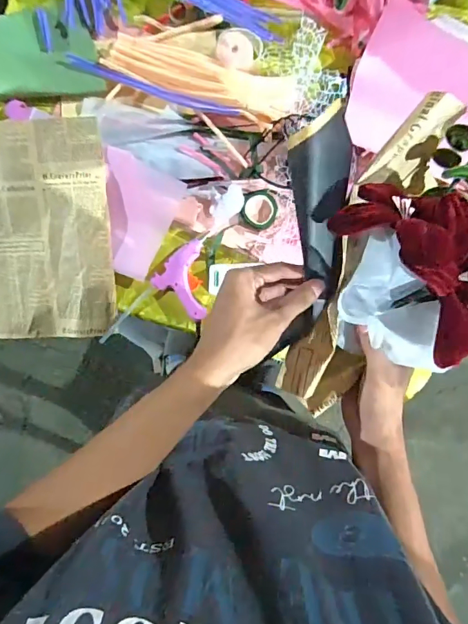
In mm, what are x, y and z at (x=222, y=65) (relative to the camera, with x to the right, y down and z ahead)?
(-19, -395, 686)

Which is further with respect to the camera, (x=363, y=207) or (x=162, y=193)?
(x=162, y=193)

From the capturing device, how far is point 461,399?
1610 millimetres

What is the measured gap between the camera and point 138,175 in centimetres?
67.5

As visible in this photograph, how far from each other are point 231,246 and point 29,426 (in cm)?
117.0

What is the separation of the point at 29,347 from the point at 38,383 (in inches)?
5.17

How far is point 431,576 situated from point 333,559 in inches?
6.95

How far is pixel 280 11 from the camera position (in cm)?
72.0

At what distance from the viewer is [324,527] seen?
32.0 centimetres

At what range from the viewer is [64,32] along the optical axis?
0.709 metres

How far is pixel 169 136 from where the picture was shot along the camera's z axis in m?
0.688

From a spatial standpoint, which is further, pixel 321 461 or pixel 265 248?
pixel 265 248

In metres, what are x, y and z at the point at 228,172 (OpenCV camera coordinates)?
(-0.009, -0.232, 0.711)

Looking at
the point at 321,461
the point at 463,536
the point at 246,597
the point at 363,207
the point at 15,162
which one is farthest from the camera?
the point at 463,536

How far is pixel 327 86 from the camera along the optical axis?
671mm

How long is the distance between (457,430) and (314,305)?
1.499 m

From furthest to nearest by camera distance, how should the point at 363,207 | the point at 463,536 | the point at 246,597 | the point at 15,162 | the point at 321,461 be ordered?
the point at 463,536
the point at 15,162
the point at 321,461
the point at 363,207
the point at 246,597

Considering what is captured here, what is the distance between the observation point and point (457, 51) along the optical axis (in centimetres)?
72.1

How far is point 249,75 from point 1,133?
0.395 meters

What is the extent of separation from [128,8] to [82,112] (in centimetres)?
18.7

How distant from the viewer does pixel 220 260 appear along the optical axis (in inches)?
28.35

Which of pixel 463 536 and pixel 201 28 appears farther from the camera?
pixel 463 536

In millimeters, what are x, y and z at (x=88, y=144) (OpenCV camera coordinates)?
(-219, -253, 645)
